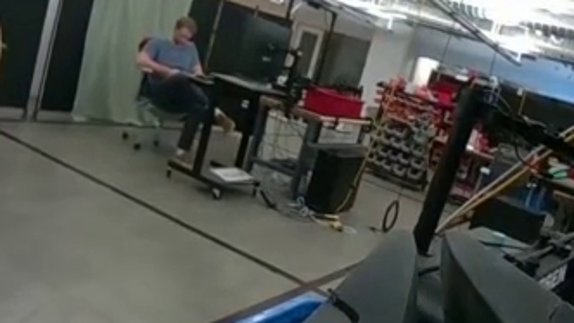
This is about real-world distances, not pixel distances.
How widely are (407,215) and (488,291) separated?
4.371 m

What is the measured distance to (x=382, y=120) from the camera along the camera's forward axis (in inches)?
193.63

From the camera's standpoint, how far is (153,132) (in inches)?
212.39

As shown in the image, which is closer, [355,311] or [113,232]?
[355,311]

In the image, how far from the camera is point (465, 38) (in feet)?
16.704

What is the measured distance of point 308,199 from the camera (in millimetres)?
4138

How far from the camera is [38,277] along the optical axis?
268.0 cm

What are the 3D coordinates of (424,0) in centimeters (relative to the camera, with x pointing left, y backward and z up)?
(-130.2, -514.6, 152.2)

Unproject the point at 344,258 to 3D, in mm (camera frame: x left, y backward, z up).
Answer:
(-359, -3384, -585)

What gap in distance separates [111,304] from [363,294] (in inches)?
104.57

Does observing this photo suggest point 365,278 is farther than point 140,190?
No

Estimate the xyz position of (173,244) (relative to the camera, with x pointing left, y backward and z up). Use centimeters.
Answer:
(60.4, -322.3, -45.6)

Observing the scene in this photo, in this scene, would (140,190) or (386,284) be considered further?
(140,190)

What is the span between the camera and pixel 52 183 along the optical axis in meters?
3.818

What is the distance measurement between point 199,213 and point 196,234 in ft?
1.174

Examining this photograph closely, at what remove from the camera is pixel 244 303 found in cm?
271.8

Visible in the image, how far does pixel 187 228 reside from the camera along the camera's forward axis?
3.459 m

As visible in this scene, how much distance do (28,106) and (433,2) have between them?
11.751 feet

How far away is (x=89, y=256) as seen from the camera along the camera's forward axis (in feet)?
9.682

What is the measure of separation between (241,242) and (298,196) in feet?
3.258

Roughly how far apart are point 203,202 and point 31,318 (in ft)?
5.363
